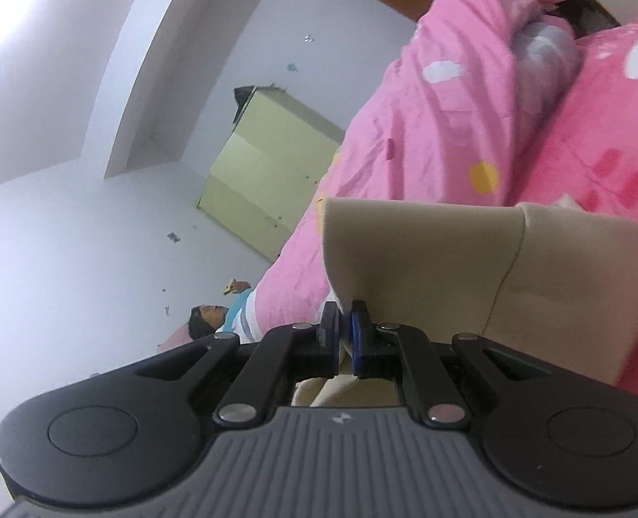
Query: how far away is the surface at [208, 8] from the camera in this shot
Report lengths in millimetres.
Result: The surface at [208, 8] sits about 2331 millimetres away.
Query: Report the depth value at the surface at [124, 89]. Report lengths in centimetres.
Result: That's 202.8 centimetres.
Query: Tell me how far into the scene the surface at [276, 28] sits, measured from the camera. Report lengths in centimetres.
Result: Estimated at 233.7 centimetres.
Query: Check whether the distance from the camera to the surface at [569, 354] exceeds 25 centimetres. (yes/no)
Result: No
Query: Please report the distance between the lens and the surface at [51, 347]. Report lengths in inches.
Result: I'd estimate 52.2 inches.
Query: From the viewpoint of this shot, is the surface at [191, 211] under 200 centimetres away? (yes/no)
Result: No
